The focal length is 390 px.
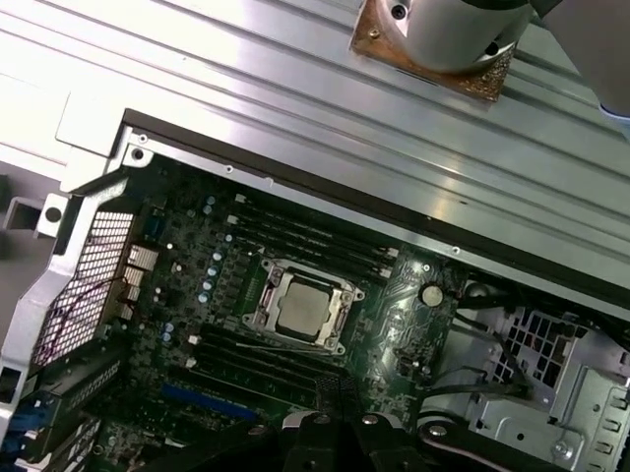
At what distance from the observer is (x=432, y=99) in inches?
15.52

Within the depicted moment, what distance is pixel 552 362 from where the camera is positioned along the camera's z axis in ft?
1.060

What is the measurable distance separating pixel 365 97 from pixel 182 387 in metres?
0.333

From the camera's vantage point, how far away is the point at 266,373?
0.369 meters

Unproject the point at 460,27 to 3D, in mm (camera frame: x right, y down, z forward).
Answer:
(120, -174, 316)

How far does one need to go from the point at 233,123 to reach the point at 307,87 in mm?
81

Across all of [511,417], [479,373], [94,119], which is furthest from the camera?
[479,373]

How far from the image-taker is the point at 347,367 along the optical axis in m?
0.376

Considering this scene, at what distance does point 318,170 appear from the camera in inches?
15.38

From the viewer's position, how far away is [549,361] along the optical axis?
327 mm

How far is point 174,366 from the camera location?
1.196 feet

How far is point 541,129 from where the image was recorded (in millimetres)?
403

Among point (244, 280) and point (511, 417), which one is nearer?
point (511, 417)

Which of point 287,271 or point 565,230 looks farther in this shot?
point 565,230

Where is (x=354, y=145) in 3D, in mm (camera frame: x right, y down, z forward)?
(42, -95, 392)

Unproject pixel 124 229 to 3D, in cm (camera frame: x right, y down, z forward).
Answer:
(-15.2, -0.8, 31.5)

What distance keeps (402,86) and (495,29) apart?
0.314 ft

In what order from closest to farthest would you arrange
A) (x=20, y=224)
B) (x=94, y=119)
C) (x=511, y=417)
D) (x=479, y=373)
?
1. (x=94, y=119)
2. (x=511, y=417)
3. (x=20, y=224)
4. (x=479, y=373)

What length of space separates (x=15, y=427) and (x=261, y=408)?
0.196 m

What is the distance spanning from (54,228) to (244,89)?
0.744ft

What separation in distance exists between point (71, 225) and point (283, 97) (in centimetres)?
23.5

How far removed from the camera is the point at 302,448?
0.317 ft

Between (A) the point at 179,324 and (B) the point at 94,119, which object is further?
(A) the point at 179,324
